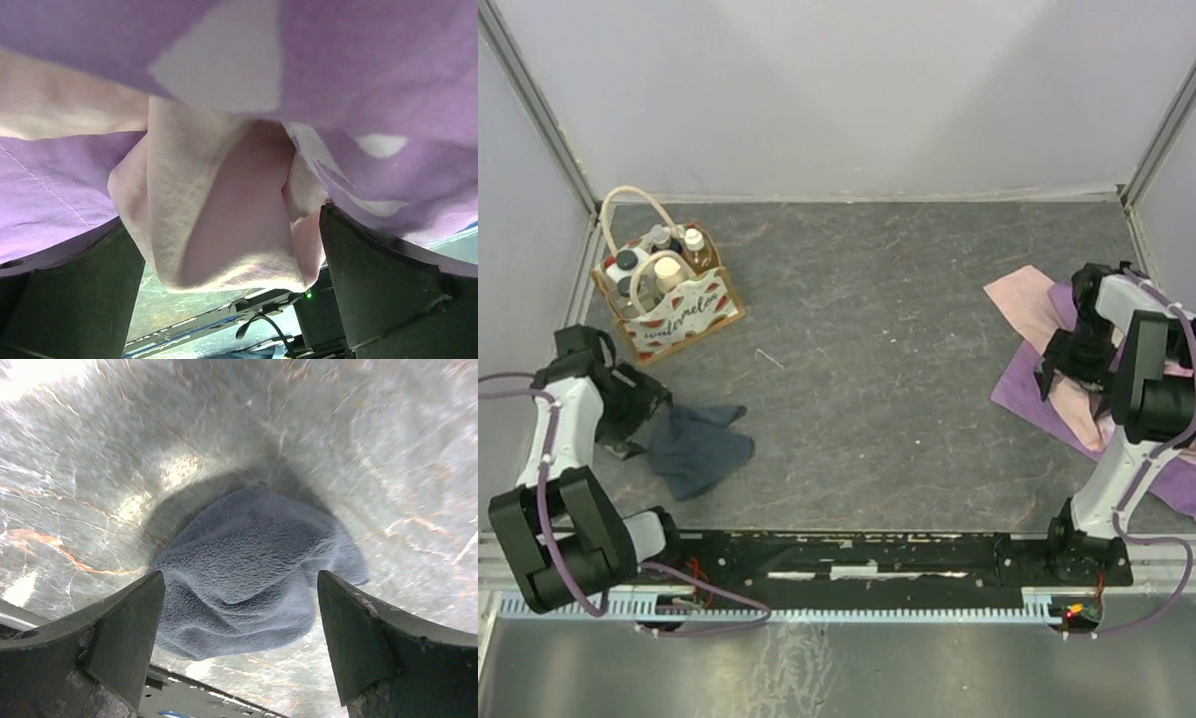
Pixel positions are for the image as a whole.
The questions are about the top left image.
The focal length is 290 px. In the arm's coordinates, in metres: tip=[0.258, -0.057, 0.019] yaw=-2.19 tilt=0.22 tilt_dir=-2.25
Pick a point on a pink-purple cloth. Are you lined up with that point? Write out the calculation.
Pink-purple cloth: pixel (216, 217)
Going straight down, the gripper lands at: (230, 196)
Gap right in the image ≈ -0.012 m
Gap up in the image ≈ 0.041 m, ignoring height (the point only appears below the landing spot because of the viewpoint)
Image right, in the arm's axes = (cos(yaw), sin(yaw)) = (cos(-2.19), sin(-2.19)) = (-0.580, -0.814)
Image up, in the arm's axes = (-sin(yaw), cos(yaw)) = (0.814, -0.580)
Move = gap right * image right + gap up * image up = -0.012 * (-0.580, -0.814) + 0.041 * (0.814, -0.580) = (0.040, -0.014) m
Goal = tip + move = (0.258, -0.057) + (0.040, -0.014) = (0.298, -0.071) m
Distance to move = sqrt(0.040^2 + (-0.014)^2) = 0.042 m
Lined up (within 0.02 m)? 0.042 >= 0.02, so no
